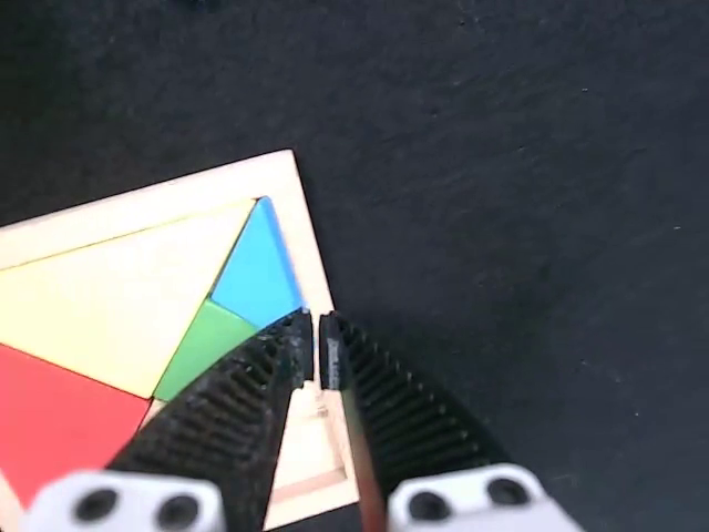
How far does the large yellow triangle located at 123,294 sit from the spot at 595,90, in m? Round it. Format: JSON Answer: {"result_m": 0.17}
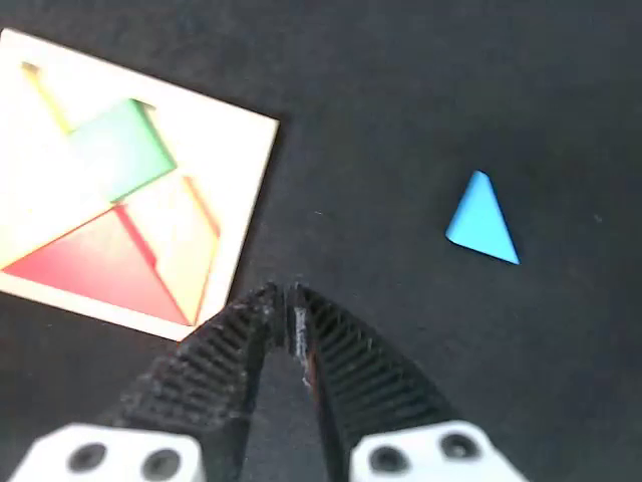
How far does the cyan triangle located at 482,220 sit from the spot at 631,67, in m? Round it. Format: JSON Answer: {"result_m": 0.09}
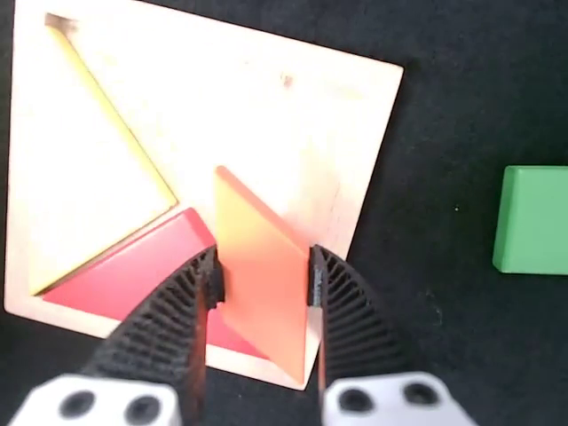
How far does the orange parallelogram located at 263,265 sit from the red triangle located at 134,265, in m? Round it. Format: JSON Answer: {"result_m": 0.06}
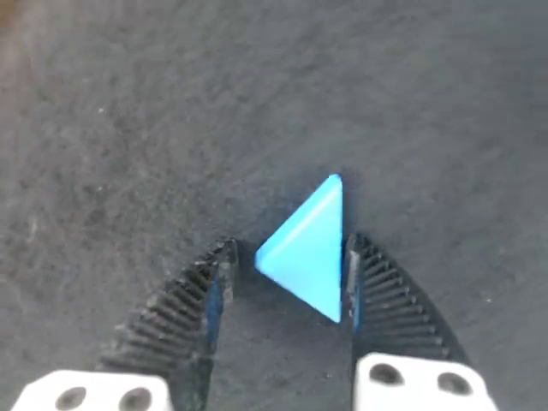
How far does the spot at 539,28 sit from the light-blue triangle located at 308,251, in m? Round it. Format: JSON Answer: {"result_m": 0.08}
